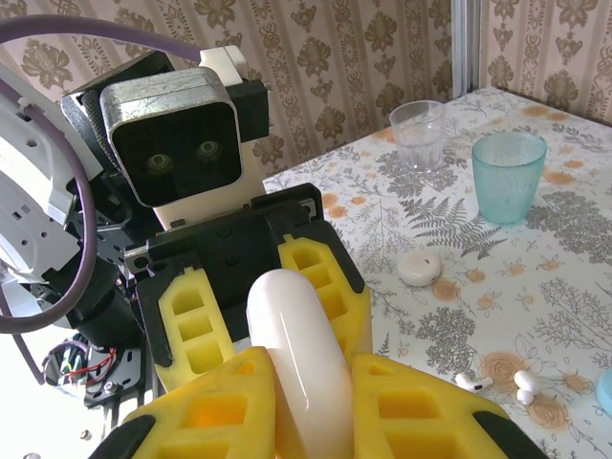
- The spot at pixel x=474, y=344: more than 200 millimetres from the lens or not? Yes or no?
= Yes.
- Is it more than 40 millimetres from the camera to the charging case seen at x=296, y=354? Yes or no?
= Yes.
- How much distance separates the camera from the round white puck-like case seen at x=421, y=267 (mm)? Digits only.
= 429
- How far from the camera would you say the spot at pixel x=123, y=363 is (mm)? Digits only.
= 451
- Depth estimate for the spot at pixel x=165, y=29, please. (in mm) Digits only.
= 605
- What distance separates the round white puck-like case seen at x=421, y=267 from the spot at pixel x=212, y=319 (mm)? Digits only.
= 341
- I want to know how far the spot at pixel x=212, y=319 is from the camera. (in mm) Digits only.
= 131
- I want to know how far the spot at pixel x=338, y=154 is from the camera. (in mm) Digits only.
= 715
